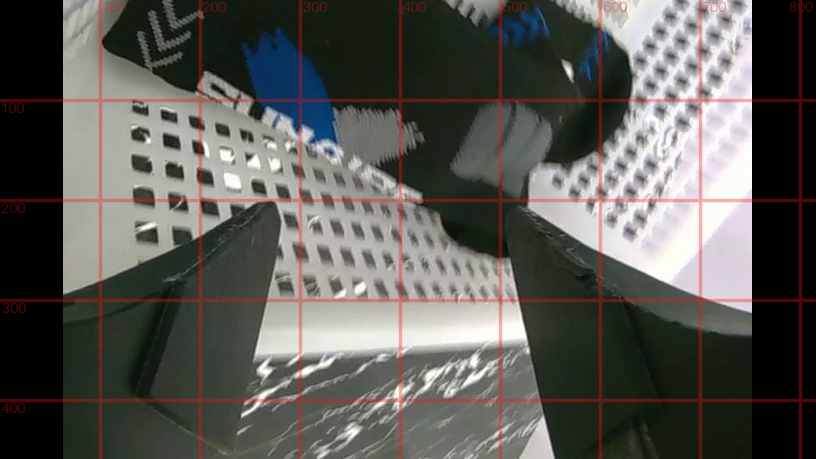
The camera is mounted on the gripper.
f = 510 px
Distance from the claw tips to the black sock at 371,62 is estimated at 70 mm.
